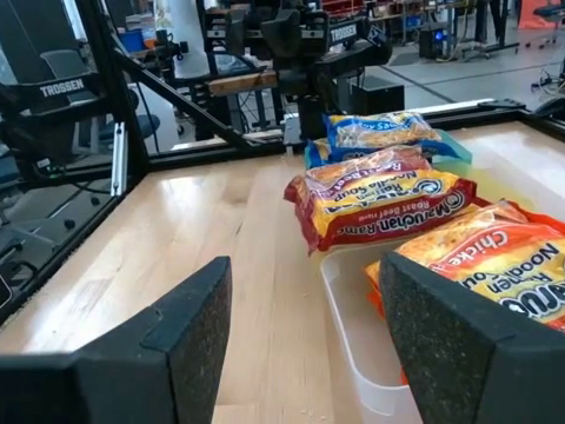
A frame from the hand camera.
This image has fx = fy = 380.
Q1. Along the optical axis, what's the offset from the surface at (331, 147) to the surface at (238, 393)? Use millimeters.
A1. -179

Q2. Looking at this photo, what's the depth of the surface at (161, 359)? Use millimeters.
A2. 54

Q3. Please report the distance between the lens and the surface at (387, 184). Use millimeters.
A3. 307

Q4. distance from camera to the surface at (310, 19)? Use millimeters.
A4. 539

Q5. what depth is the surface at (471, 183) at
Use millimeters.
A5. 295

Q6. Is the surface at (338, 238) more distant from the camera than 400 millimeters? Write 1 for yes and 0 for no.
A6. 0

